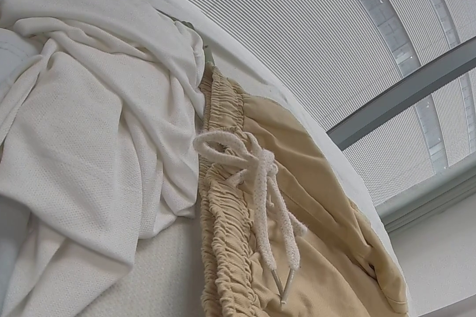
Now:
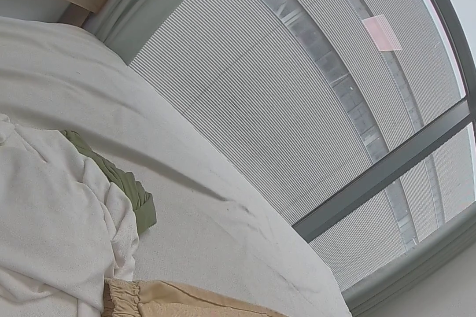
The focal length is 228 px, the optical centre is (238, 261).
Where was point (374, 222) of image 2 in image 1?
[405, 140]
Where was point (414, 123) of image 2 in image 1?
[450, 43]
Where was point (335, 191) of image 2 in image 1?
[365, 104]
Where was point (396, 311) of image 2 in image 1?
[420, 236]
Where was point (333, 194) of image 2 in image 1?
[363, 107]
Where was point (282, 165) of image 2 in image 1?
[310, 72]
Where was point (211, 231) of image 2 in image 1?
hidden
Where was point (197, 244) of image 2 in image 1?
hidden
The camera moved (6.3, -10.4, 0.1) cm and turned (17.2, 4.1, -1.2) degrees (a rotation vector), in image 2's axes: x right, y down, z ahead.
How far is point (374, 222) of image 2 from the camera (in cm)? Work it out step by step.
Same point in image 1: (405, 140)
Lens distortion: too large to triangulate
Depth by eye ≈ 139.6 cm
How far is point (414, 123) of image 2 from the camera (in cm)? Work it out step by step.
Same point in image 1: (450, 43)
Lens distortion: too large to triangulate
Depth by eye ≈ 106.7 cm
